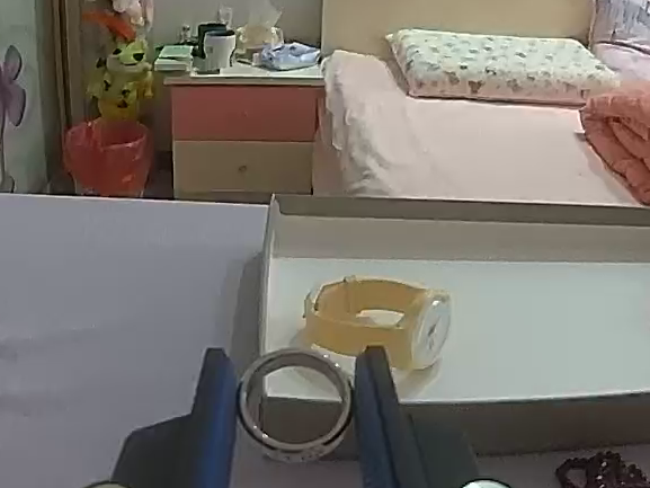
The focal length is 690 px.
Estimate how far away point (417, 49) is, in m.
1.980
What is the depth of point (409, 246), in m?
0.456
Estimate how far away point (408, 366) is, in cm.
32.8
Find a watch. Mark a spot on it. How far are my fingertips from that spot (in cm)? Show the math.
Where the fingertips would meet: pixel (295, 382), depth ≈ 13.1 cm
Watch: pixel (339, 322), depth ≈ 34.1 cm
Forward = object depth - fingertip depth = 34.1 - 13.1 = 21.0 cm
Right of the fingertips ≈ 2.2 cm
Down from the fingertips ≈ 2.5 cm
Distance = √(forward² + right² + down²) = √(21.0² + 2.2² + 2.5²) = 21.3 cm
